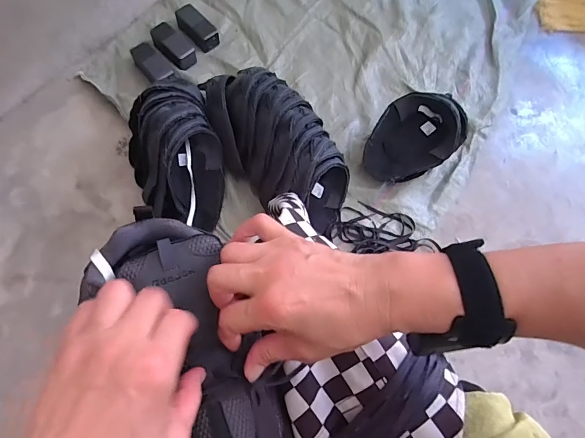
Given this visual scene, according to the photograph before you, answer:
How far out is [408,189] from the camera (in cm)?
90.8

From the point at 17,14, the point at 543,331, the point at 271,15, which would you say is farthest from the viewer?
the point at 271,15

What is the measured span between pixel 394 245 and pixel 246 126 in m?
0.42

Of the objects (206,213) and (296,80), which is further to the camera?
(296,80)

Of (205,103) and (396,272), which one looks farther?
(205,103)

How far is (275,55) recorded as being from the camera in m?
1.03

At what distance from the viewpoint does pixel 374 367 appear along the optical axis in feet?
1.12

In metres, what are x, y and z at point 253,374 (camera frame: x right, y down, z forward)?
(-0.031, 0.121, 0.293)

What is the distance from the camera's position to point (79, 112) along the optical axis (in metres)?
0.93

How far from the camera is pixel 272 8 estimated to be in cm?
108.5

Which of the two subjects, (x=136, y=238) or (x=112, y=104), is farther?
(x=112, y=104)

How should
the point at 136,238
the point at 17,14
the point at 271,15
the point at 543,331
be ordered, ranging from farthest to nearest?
1. the point at 271,15
2. the point at 17,14
3. the point at 136,238
4. the point at 543,331

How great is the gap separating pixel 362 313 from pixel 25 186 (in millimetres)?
914

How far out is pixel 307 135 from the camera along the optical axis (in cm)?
77.7

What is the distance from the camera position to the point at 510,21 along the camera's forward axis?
3.704 ft

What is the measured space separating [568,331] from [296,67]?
3.052 feet

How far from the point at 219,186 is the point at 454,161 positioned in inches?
22.16

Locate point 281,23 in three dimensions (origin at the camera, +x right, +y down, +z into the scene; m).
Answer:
(-0.033, -0.551, 1.070)

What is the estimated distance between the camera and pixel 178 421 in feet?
0.77

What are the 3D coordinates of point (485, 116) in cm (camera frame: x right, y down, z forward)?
(48.4, -25.9, 100.0)

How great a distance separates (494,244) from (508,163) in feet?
0.70

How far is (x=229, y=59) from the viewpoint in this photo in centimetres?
100.9

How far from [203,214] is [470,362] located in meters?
0.63
